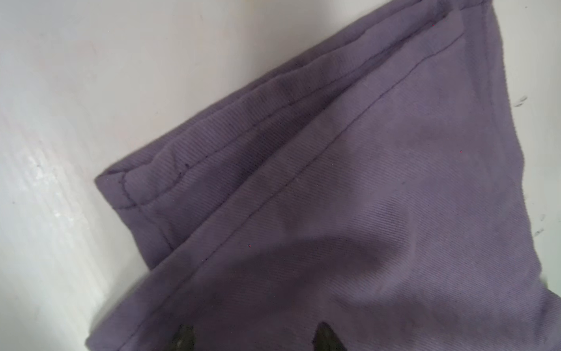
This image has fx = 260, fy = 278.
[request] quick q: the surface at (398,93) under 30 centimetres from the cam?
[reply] yep
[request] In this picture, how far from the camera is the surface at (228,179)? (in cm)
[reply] 11.5 centimetres
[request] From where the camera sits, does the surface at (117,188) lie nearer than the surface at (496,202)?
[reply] yep
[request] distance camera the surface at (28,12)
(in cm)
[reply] 8.2 centimetres
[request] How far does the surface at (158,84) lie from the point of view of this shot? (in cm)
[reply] 10.2 centimetres
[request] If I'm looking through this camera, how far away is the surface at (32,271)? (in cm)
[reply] 9.1 centimetres
